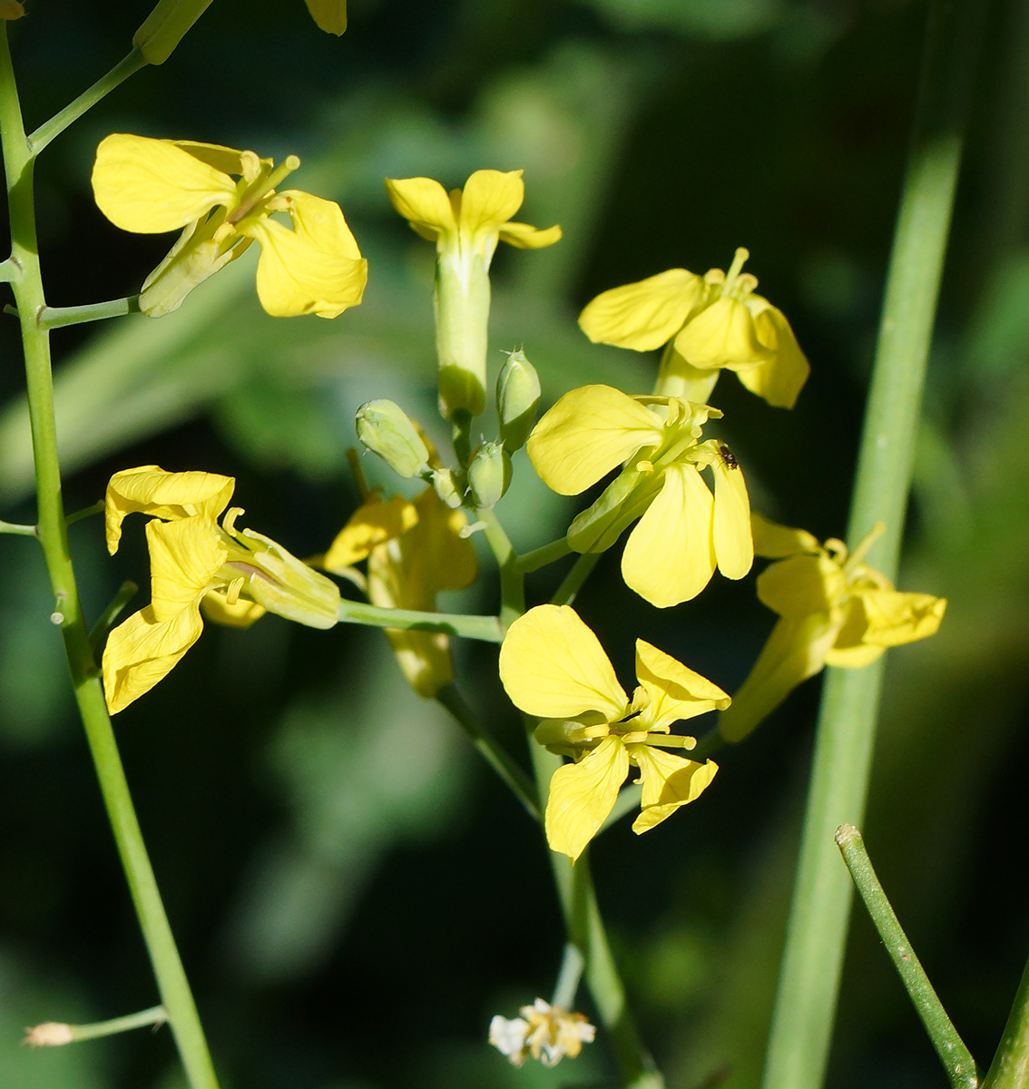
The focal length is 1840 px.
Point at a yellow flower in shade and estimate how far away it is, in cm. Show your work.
Pixel: (228, 224)
Edge pixels: (94, 165), (363, 283)
Apparent size = √((363 − 94)² + (283 − 165)²) = 294 px
Real size ≈ 1.9 cm
Depth = focal length × real size / apparent size = 1840 × 1.9 / 294 = 11.9 cm
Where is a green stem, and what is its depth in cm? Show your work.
Pixel: (420, 620)
Edge pixels: (339, 611), (501, 631)
Apparent size = √((501 − 339)² + (631 − 611)²) = 163 px
Real size ≈ 1.1 cm
Depth = focal length × real size / apparent size = 1840 × 1.1 / 163 = 12.4 cm
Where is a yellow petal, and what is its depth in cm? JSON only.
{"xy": [154, 184], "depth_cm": 11.6}
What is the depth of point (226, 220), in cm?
12.3
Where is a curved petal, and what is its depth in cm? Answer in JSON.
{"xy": [673, 541], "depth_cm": 11.7}
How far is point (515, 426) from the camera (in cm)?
12.8
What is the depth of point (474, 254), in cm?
13.8
